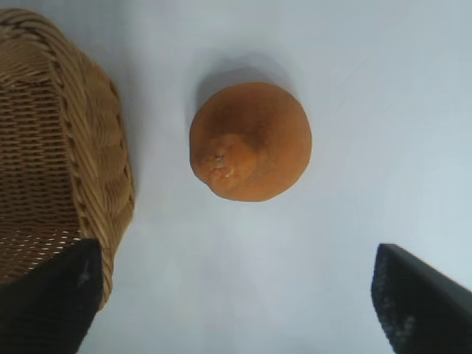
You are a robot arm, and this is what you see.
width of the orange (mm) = 84
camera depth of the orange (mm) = 222
